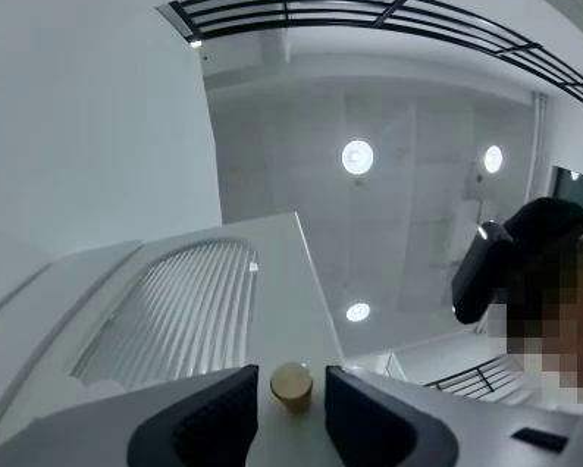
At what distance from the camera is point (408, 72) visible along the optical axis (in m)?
2.74

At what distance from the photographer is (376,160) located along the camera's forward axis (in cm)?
417.4

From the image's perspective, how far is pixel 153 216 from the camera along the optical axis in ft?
2.72

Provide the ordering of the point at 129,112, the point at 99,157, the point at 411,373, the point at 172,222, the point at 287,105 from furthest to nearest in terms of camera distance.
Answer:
the point at 411,373 → the point at 287,105 → the point at 172,222 → the point at 129,112 → the point at 99,157

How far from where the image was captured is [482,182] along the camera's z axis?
425.8 centimetres

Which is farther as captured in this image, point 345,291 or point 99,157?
point 345,291

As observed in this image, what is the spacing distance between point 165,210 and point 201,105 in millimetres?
1181

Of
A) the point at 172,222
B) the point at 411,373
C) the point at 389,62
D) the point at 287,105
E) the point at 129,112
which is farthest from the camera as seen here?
the point at 411,373

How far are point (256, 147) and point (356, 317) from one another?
13.841ft

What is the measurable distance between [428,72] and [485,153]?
2700 millimetres

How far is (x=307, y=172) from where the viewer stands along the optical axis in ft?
14.04

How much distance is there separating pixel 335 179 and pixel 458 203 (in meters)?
2.96

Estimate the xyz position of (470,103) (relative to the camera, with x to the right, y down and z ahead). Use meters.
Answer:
(3.703, -2.824, 3.636)

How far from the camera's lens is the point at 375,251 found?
4795 millimetres

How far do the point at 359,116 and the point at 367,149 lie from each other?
43.21 inches

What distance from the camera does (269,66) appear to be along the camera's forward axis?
8.594 feet

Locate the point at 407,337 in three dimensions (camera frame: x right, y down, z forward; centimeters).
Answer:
(311.8, 269.8, 512.0)

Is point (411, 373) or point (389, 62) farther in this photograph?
point (411, 373)

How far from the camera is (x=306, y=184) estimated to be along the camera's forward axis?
436.4cm

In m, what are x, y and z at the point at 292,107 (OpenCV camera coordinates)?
(0.030, -2.290, 3.823)

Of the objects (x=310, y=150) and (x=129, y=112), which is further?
(x=310, y=150)

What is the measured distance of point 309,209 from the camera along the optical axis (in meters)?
4.53

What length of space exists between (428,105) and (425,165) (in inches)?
47.45
